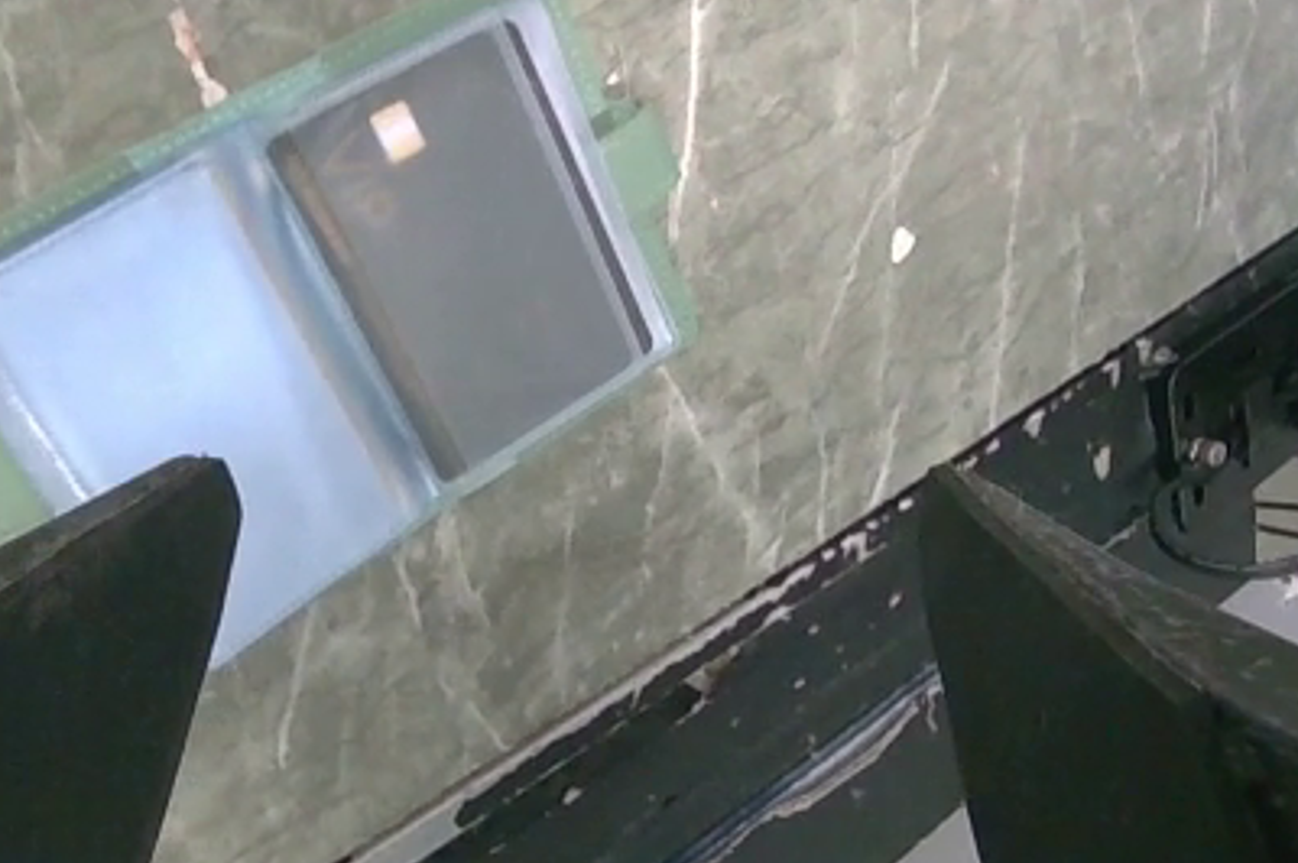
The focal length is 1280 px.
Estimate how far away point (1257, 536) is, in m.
0.491
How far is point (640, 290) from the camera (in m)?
0.300
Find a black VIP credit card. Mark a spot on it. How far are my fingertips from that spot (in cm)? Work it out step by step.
Where the fingertips would meet: at (634, 496), depth ≈ 14.9 cm
Black VIP credit card: at (436, 183), depth ≈ 26.9 cm
Ahead = object depth - fingertip depth = 26.9 - 14.9 = 12.0 cm
Right of the fingertips ≈ -4.1 cm
Down from the fingertips ≈ -5.1 cm
Distance = √(ahead² + right² + down²) = √(12.0² + (-4.1)² + (-5.1)²) = 13.7 cm
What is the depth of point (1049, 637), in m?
0.102
